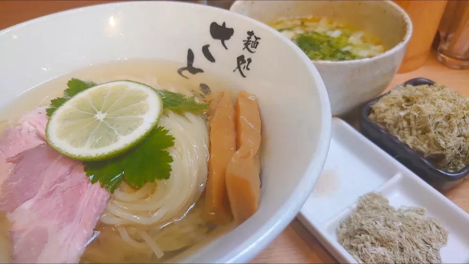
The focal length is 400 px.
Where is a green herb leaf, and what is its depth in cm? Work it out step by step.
Position in the image: (135, 164)
Opposite edges: (91, 181), (173, 144)
Size in the image = sqrt((173 - 91)^2 + (181 - 144)^2) = 90 px
Real size ≈ 3.6 cm
Distance from the camera = focal length * real size / size in the image = 400 * 3.6 / 90 = 16.0 cm
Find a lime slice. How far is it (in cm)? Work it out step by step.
Position in the image: (104, 120)
Opposite edges: (48, 141), (160, 100)
Size in the image = sqrt((160 - 48)^2 + (141 - 100)^2) = 119 px
Real size ≈ 5.0 cm
Distance from the camera = focal length * real size / size in the image = 400 * 5.0 / 119 = 16.8 cm
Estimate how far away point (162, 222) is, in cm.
16.2
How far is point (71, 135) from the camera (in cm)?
16.2
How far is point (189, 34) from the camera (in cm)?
21.5
